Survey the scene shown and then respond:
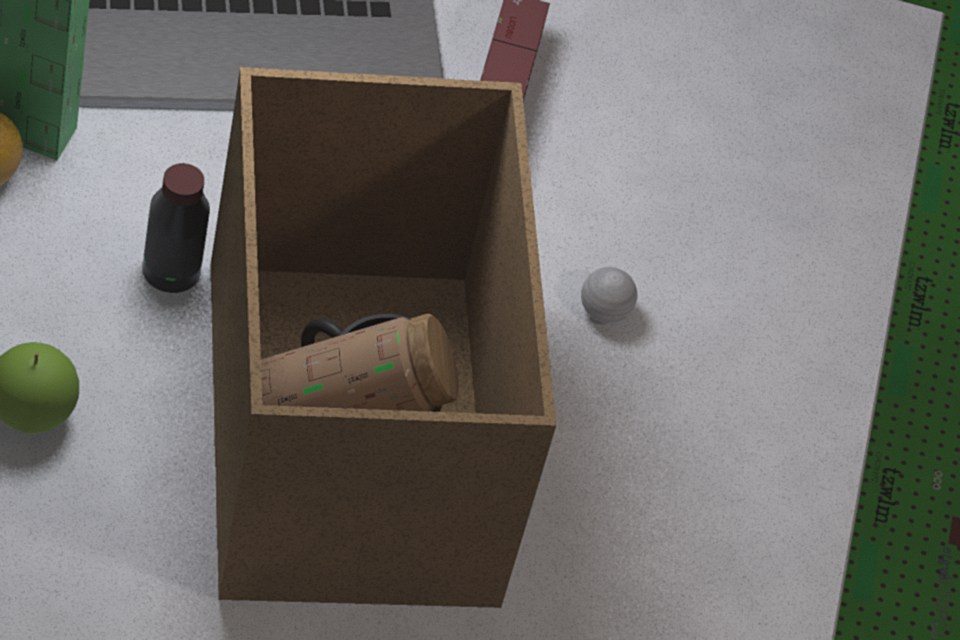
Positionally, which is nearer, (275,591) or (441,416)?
(441,416)

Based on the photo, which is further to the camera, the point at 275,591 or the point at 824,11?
the point at 824,11

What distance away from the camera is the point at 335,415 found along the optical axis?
210.7 cm

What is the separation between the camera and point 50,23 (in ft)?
7.79

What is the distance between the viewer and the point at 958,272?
11.847 ft

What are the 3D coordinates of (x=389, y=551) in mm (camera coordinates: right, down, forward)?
(-62, 159, 2234)

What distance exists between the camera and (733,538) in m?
2.37

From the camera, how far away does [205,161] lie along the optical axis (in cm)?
251.1

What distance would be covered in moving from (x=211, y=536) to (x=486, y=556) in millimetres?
201

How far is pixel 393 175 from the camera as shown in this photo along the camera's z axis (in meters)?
2.37

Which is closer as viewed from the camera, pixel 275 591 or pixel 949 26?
pixel 275 591

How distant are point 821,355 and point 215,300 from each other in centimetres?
46.7

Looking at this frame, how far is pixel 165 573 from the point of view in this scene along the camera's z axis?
7.460ft

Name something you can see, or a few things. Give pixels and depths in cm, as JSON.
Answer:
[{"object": "ball", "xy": [609, 294], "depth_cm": 244.4}]

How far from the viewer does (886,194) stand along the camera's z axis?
260.4cm

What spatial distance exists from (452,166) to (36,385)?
0.34 m

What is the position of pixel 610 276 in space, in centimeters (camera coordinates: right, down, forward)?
(9.8, -3.3, 244.9)

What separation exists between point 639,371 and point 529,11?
0.33 m
